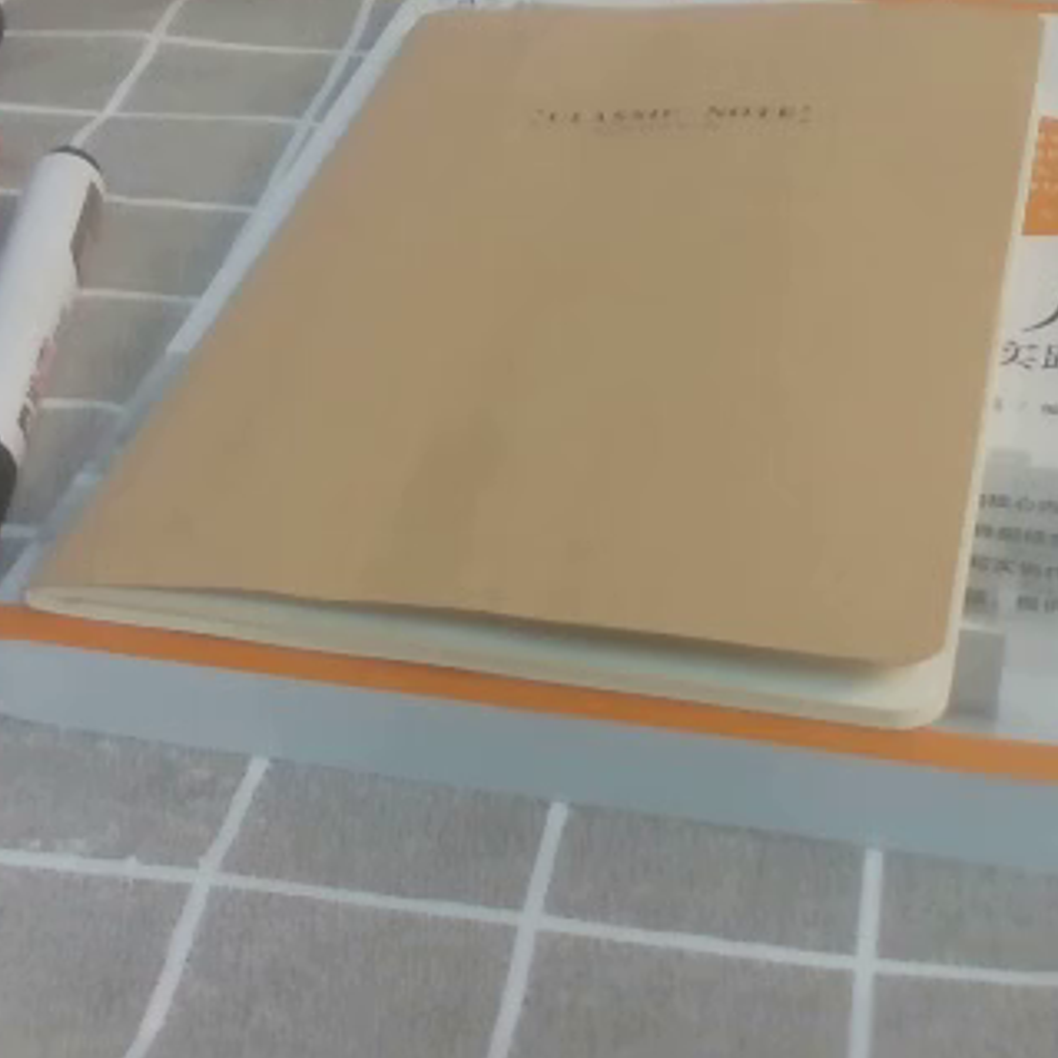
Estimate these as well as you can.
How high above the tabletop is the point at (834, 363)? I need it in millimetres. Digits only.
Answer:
29
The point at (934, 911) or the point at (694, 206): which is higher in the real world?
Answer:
point at (694, 206)
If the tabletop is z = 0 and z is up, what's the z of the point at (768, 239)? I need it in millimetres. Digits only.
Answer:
29
